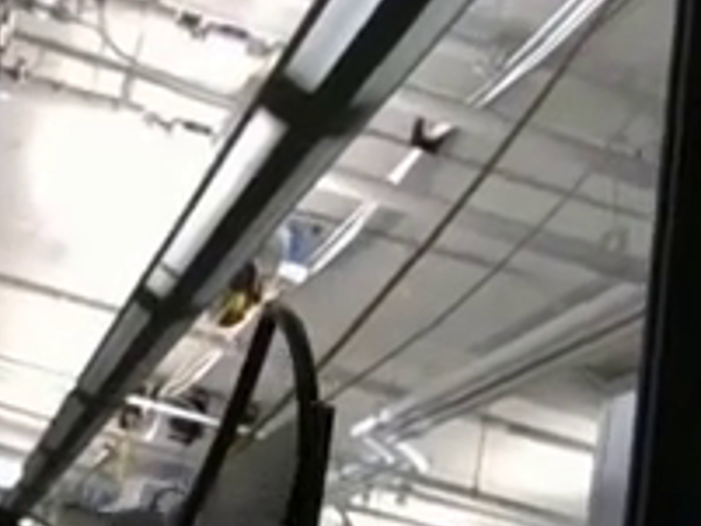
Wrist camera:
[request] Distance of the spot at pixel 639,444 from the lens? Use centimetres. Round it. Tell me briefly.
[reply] In camera coordinates, the spot at pixel 639,444 has a depth of 67 cm.
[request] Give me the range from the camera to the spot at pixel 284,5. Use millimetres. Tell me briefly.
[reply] The spot at pixel 284,5 is at a depth of 2881 mm.
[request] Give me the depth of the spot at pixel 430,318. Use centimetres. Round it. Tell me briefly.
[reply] The camera sees the spot at pixel 430,318 at a depth of 414 cm.
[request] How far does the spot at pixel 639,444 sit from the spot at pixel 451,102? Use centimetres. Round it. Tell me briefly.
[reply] Going straight from the spot at pixel 451,102 to the spot at pixel 639,444 covers 262 cm.
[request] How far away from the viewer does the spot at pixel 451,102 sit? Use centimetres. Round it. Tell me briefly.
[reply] The distance between the lens and the spot at pixel 451,102 is 324 cm.
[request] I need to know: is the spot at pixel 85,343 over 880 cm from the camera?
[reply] no
